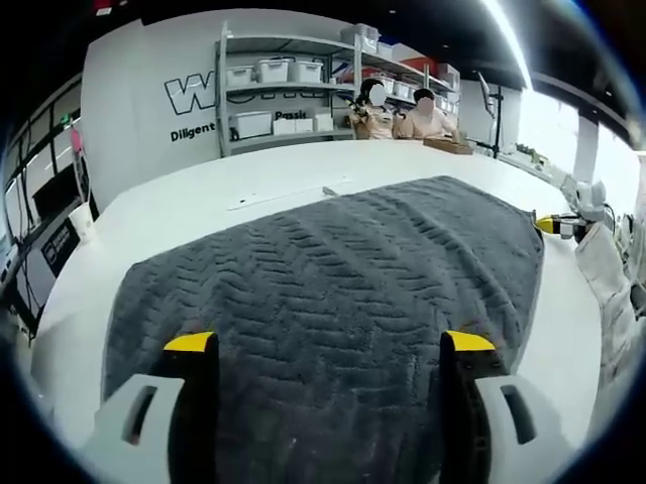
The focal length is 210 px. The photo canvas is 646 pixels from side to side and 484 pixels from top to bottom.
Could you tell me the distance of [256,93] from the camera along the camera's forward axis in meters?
2.006

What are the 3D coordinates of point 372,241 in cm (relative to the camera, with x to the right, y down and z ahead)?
(5.4, 0.0, 24.5)

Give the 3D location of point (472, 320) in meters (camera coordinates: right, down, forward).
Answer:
(0.126, 0.068, 0.144)

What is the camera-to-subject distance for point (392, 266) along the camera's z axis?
0.207m

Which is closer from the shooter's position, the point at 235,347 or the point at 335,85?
the point at 235,347

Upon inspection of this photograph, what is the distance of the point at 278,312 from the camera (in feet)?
0.530

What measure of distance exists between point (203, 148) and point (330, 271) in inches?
99.99

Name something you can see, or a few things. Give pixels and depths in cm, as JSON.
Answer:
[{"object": "white table", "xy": [192, 207], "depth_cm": 35.5}, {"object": "towel", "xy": [333, 282], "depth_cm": 19.0}, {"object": "pale strip", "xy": [288, 192], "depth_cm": 39.2}]

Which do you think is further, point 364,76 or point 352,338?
point 364,76

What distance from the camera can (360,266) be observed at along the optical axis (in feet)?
0.684

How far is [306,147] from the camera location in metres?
0.856

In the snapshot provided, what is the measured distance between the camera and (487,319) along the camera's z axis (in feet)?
0.464

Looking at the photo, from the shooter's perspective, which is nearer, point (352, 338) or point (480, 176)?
point (352, 338)

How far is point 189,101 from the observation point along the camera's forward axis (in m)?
1.612

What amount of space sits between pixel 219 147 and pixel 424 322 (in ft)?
8.646

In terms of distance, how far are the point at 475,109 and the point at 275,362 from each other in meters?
6.020

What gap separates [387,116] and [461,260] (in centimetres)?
172.2

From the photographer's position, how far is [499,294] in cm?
16.1
